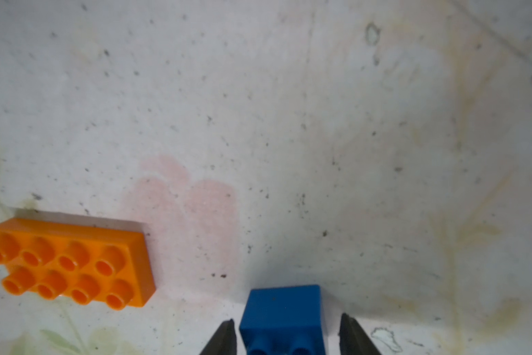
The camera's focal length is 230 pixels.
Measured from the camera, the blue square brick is 8 centimetres away.
